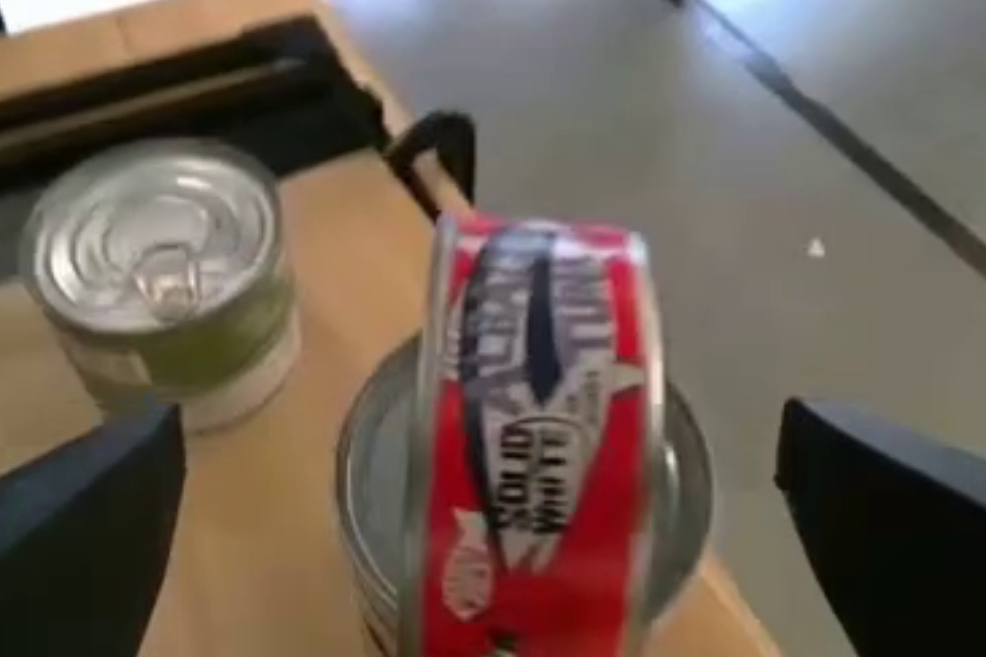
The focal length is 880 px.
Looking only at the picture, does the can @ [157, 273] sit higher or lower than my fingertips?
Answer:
Higher.
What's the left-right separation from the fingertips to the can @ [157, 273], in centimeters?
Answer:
Left: 9.0 cm.
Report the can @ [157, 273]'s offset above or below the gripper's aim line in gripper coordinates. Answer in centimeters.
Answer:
Down: 3.9 cm.
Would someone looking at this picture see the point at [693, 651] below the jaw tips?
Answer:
Yes.
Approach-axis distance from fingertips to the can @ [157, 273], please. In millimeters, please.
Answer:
About 169 mm.
